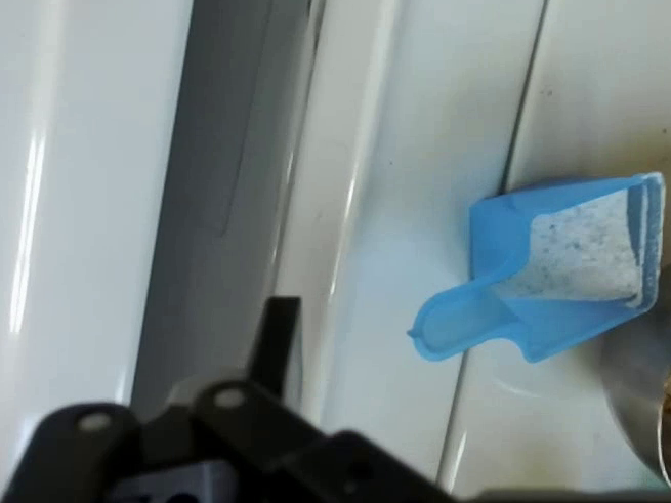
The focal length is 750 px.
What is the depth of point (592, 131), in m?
0.339
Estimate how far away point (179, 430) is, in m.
0.114
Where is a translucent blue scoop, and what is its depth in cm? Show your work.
Location: (569, 233)
Edge pixels: (530, 188), (545, 357)
Apparent size = sqrt((545 - 530)**2 + (357 - 188)**2) = 170 px
Actual size ~ 6.6 cm
Distance from the camera = focal length * actual size / apparent size = 750 * 6.6 / 170 = 29.1 cm
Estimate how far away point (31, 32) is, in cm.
19.8
